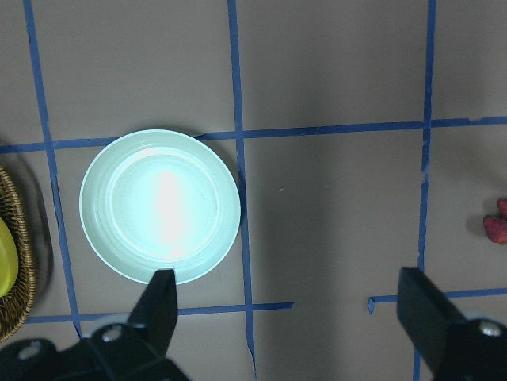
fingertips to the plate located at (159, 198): 34.5 cm
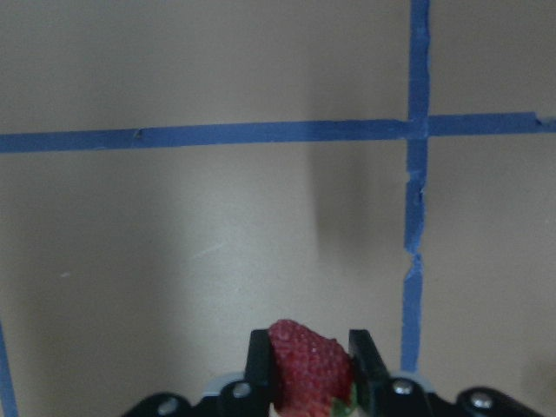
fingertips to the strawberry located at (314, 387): 3.0 cm
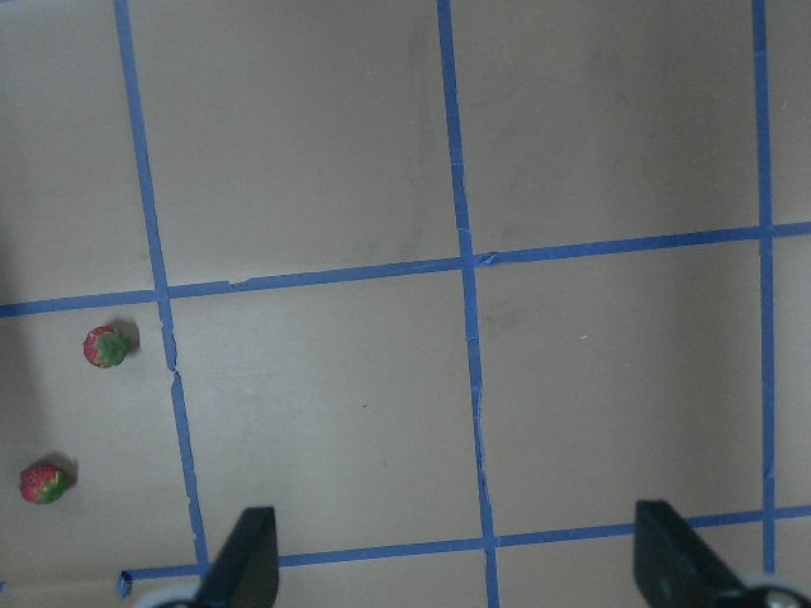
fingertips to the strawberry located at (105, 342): 37.8 cm
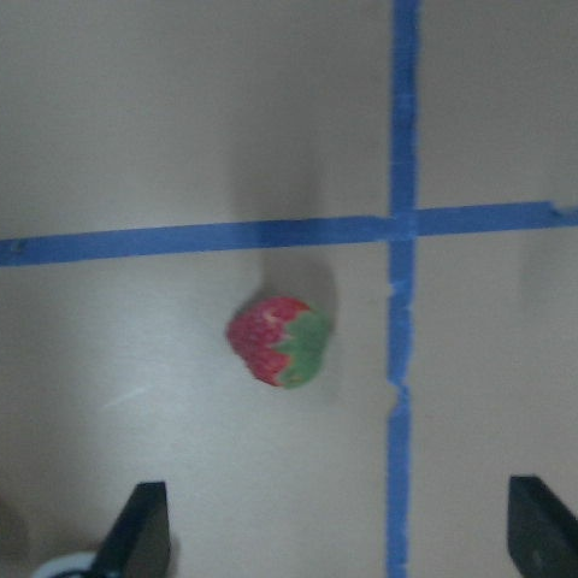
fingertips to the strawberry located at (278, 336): 5.1 cm
